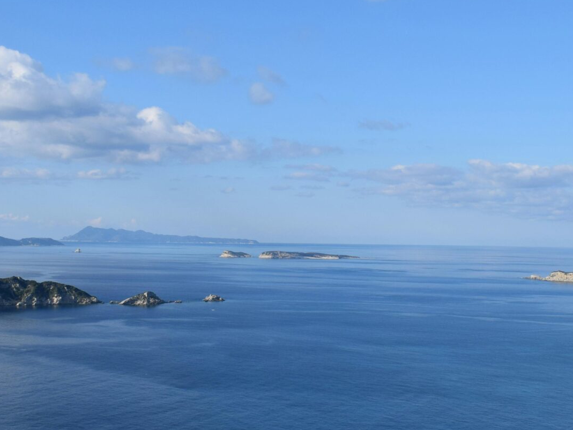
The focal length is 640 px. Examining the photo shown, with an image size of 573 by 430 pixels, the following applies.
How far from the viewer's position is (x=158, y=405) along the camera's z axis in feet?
191

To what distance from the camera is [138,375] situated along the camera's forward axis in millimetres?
70585

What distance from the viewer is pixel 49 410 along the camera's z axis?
54999 millimetres

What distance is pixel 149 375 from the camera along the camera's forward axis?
70667mm

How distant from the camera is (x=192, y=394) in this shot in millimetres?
62474
